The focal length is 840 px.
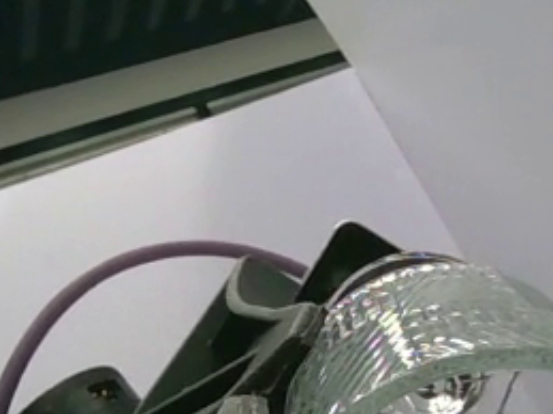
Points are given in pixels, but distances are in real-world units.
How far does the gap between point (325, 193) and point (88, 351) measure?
0.350m

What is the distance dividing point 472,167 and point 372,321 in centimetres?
87.6

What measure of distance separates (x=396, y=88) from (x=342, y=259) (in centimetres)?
79.1

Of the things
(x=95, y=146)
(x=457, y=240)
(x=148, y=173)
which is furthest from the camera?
(x=95, y=146)

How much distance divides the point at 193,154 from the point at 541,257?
0.427 metres

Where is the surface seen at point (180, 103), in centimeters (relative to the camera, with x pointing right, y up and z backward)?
(-33.1, 35.3, -301.4)

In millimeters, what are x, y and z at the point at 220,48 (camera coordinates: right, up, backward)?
(-196, 568, -3148)

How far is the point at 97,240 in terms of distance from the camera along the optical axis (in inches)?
37.49

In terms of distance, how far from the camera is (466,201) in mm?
1028

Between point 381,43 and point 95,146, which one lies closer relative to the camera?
point 381,43

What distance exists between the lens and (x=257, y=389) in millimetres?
208

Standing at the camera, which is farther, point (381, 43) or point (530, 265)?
point (381, 43)

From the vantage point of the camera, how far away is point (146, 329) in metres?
0.913

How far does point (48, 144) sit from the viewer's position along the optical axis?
110.98 inches

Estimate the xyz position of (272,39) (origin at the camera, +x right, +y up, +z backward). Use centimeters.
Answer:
(-1.1, 61.7, -323.2)

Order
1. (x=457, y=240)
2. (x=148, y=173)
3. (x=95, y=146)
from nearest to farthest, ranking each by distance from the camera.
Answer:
(x=148, y=173)
(x=457, y=240)
(x=95, y=146)

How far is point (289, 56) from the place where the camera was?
10.559 ft

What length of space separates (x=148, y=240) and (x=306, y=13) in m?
2.483

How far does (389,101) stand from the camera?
1.090 m

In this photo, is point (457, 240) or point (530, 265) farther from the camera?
point (457, 240)

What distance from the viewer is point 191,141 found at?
103.4 cm

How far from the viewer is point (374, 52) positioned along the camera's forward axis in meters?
1.080

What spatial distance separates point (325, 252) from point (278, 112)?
78.8 centimetres
